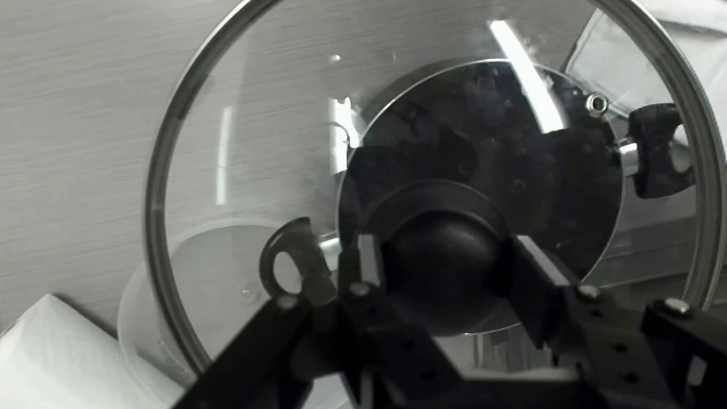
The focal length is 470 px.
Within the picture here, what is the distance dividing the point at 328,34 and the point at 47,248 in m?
0.362

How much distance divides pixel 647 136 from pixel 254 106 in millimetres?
344

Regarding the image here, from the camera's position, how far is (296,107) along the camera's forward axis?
45.7 cm

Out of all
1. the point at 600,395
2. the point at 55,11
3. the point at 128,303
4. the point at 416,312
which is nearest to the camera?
the point at 600,395

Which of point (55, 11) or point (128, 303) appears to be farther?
point (128, 303)

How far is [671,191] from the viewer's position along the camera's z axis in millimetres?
402

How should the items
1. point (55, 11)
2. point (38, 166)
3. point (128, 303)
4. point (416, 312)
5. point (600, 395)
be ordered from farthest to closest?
point (128, 303), point (38, 166), point (55, 11), point (416, 312), point (600, 395)

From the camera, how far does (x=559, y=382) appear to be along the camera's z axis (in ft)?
0.316

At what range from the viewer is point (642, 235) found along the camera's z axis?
0.521m

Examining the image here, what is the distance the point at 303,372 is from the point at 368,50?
1.243 feet

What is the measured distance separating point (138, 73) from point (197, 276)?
21.3 cm

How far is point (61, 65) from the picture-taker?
1.397ft

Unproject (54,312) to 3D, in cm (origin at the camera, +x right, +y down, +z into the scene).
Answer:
(-31.1, 10.9, 46.5)

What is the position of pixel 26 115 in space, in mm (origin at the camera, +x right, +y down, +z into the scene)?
(-316, -83, 437)

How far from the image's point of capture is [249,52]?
1.432 feet

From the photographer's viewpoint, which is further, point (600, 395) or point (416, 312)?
point (416, 312)

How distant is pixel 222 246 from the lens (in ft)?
1.636

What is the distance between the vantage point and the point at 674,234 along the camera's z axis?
0.512 metres

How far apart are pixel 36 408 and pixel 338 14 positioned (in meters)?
0.458

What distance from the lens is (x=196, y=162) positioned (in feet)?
1.567

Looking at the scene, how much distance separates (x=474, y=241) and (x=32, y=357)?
17.87 inches

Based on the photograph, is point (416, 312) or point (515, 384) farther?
point (416, 312)

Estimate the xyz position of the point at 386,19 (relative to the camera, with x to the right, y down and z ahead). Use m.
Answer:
(0.021, -0.171, 0.438)
